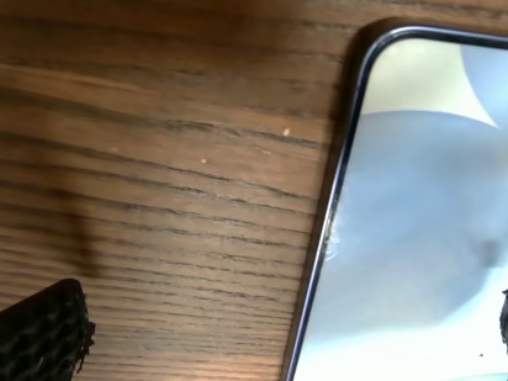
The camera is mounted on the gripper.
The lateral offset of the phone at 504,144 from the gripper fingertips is 5.1 cm right.
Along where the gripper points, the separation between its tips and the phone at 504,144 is 1.2 cm.
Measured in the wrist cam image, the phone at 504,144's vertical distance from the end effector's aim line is 3.6 cm up.
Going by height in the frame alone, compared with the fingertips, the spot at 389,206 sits higher.
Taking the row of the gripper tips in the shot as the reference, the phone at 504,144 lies above it.
